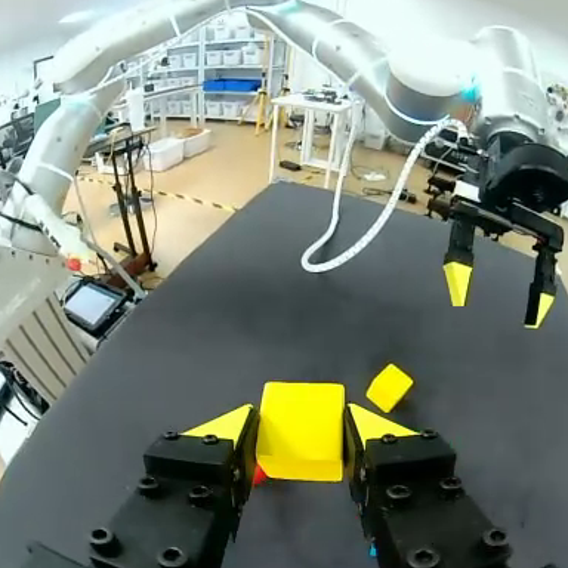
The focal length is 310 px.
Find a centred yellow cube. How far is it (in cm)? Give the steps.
Location: (392, 383)
Opposite edges: (374, 404), (402, 371)
Apparent size = √((402 − 374)² + (404 − 371)²) = 43 px
Actual size ≈ 4.2 cm
Distance from the camera = focal length × actual size / apparent size = 310 × 4.2 / 43 = 30.3 cm
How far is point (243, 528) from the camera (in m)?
0.195
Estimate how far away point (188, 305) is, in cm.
36.7
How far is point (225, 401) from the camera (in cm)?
28.1
